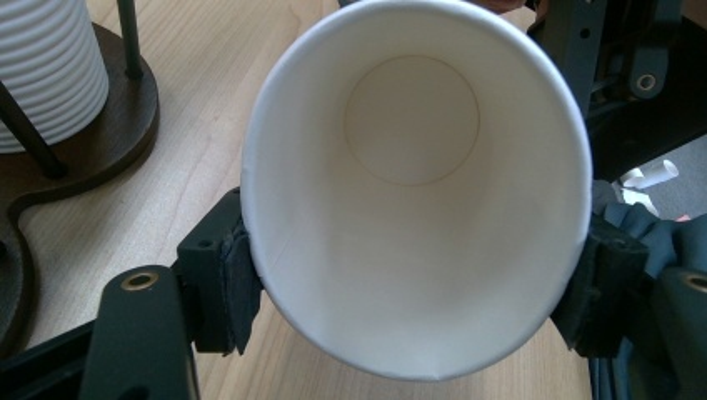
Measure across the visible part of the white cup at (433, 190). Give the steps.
Physical size ≈ 6.6 cm
Edges: (242, 190), (589, 190)
Size in the image = 589 − 242 = 347 px
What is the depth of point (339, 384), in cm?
16.4
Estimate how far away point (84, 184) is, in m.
0.158
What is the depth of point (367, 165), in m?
0.122
